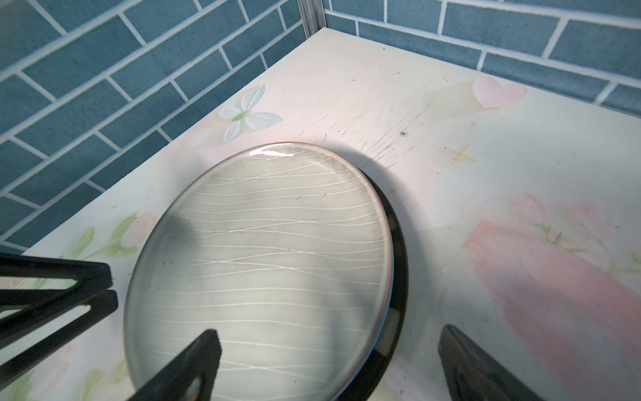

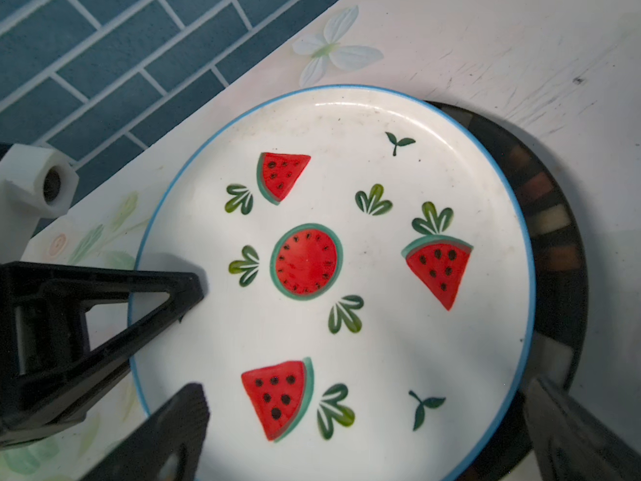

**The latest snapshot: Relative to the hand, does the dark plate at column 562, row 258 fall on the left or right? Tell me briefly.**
Going by the photo, right.

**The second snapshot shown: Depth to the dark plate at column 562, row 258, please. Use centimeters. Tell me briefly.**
About 15.9 centimetres.

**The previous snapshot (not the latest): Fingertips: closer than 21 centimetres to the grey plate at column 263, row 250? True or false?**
true

